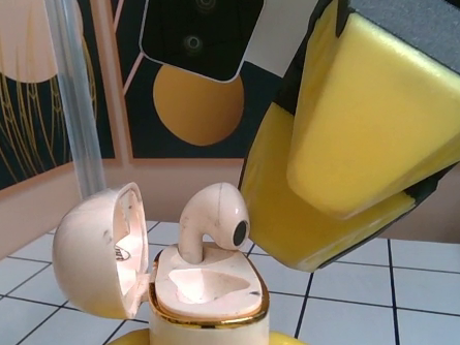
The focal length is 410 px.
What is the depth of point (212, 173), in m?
0.785
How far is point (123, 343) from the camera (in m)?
0.080
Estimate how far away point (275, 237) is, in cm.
10.3
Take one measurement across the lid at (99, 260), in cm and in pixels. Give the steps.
Physical size ≈ 2.3 cm
Edges: (96, 194), (103, 316)
Size in pixels = √((103 - 96)² + (316 - 194)²) = 122 px
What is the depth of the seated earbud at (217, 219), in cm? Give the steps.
Physical size ≈ 1.5 cm
Edges: (180, 233), (246, 209)
Size in pixels = √((246 - 180)² + (233 - 209)²) = 70 px
Distance from the camera = focal length · physical size / size in pixels = 410 · 1.5 / 70 = 8.8 cm
